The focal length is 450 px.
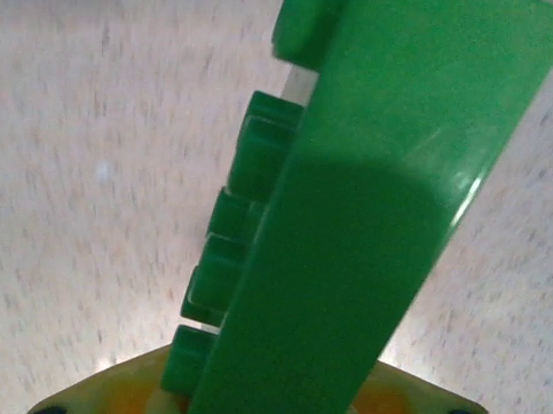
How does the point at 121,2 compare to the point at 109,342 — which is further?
the point at 109,342

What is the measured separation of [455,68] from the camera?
0.051 meters

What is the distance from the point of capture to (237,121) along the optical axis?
24.3 cm

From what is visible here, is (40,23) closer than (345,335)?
No

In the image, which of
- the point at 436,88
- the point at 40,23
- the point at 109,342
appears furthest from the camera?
the point at 109,342

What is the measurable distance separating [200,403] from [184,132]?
0.630 ft

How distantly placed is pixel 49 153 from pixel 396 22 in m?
0.227

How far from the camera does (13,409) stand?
0.249 metres

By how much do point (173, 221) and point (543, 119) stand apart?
221mm

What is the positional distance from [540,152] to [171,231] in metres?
0.220

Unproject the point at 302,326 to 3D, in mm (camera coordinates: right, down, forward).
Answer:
(4, 17, 63)

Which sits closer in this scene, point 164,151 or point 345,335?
point 345,335

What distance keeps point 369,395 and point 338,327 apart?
1.6cm

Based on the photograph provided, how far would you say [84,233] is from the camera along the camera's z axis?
9.46 inches

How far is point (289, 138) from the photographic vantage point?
58mm

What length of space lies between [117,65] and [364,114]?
0.211 m

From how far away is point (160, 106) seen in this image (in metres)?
0.236

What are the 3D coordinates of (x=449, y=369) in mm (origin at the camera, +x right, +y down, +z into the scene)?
(106, 101, 282)

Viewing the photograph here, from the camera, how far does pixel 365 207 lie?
57mm

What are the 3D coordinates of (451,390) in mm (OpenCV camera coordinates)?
(109, 114, 285)

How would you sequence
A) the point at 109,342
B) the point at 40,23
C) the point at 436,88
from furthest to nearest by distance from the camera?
the point at 109,342 → the point at 40,23 → the point at 436,88

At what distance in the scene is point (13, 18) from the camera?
219 millimetres

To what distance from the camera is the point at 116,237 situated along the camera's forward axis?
243 mm
